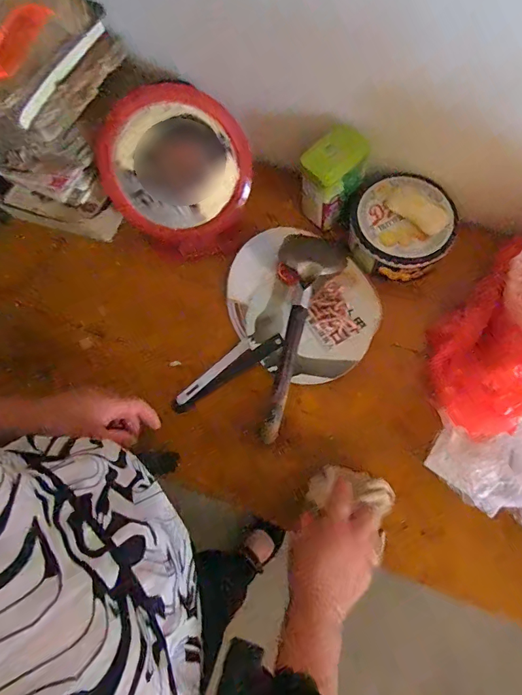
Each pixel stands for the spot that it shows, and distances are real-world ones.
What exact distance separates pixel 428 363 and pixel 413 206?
0.22 m

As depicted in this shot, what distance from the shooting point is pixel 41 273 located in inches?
25.61

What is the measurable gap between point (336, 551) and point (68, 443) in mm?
283

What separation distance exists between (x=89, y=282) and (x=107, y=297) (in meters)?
0.04

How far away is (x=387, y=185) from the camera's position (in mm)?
552

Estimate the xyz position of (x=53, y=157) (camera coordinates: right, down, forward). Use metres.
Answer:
(-0.272, -0.256, 0.559)

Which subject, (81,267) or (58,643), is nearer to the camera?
(58,643)

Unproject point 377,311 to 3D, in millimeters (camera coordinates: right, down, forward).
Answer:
(168, -54, 570)

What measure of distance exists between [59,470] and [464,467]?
422 mm

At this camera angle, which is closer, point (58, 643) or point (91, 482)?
point (58, 643)

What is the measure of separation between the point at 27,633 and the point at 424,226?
0.56m

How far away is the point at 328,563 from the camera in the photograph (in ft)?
1.40

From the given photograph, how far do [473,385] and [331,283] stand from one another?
0.753 feet

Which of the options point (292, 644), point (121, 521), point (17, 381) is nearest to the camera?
point (121, 521)

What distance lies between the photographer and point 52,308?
25.31 inches

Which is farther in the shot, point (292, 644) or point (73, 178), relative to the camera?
point (73, 178)

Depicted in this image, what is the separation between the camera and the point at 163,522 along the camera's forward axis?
1.249ft

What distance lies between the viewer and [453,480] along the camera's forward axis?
0.49 metres

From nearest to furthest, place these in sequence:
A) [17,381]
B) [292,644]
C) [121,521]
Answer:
1. [121,521]
2. [292,644]
3. [17,381]

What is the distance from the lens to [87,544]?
284mm

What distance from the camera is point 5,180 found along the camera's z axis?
616 mm

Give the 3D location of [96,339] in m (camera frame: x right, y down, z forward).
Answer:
(-0.237, -0.017, 0.630)

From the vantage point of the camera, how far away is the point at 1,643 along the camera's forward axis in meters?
0.20
